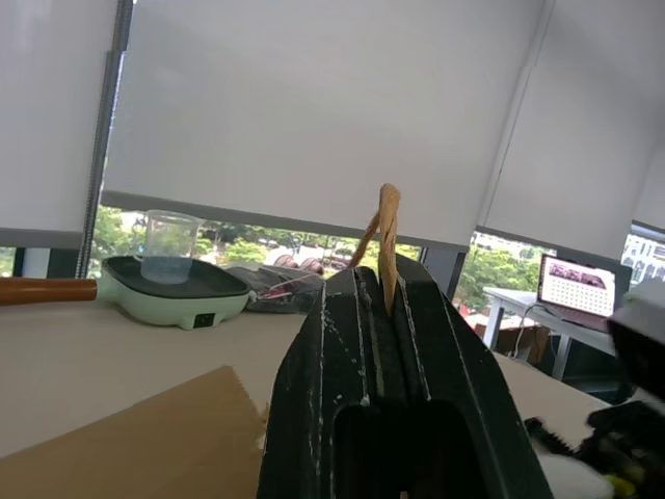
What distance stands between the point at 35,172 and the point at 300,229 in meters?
0.523

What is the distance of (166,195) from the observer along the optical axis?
29.78 inches

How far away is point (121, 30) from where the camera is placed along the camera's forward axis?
616 mm

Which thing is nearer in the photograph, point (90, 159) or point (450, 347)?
point (450, 347)

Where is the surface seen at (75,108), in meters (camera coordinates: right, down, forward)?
(-0.379, -0.208, 0.608)

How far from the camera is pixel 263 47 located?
803 millimetres

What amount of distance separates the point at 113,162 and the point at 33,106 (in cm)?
13.4

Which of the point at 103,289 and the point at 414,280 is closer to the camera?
the point at 414,280

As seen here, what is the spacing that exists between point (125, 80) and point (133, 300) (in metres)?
0.390

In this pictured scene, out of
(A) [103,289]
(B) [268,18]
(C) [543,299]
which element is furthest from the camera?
(C) [543,299]

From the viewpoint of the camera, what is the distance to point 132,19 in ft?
2.111

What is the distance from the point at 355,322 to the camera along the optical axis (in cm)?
6.8

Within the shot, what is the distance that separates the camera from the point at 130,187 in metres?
0.711

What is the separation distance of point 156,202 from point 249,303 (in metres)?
0.275

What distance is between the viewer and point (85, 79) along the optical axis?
0.607 metres

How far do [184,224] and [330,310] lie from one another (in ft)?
1.768

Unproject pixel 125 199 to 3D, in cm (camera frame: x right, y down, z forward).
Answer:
(-34.7, -8.4, 69.3)

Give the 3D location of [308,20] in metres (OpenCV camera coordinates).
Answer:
(-0.047, -0.474, 0.850)

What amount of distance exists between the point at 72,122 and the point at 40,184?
0.104 m

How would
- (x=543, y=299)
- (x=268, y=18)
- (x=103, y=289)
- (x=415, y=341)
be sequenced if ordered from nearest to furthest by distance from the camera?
(x=415, y=341), (x=103, y=289), (x=268, y=18), (x=543, y=299)

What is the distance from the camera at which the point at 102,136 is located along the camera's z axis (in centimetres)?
64.0

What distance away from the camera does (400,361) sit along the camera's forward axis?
0.210 ft

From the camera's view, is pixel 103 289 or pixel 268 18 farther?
pixel 268 18
